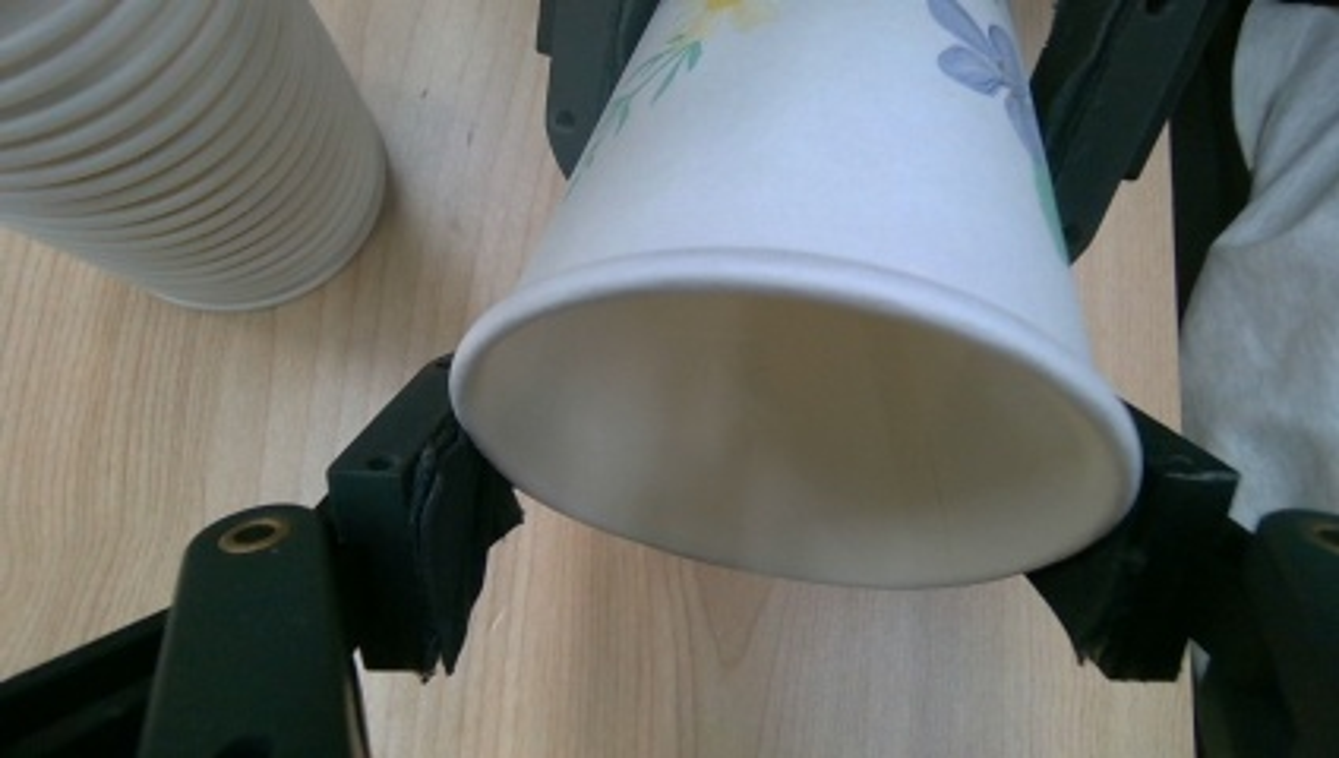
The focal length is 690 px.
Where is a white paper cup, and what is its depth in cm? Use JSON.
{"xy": [759, 270], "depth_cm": 5.1}
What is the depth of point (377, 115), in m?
0.18
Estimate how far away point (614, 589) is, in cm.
16.8
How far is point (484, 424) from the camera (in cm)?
8.0
